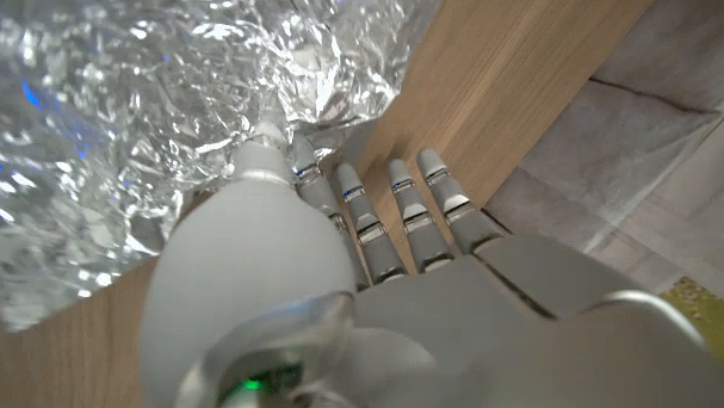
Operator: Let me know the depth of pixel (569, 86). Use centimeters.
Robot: 29.6
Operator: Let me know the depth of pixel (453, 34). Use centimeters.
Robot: 17.2
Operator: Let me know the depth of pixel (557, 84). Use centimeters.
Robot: 28.0
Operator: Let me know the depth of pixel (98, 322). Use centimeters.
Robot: 16.1
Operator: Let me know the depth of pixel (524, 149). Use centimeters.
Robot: 33.4
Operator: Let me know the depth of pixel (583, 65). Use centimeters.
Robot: 28.4
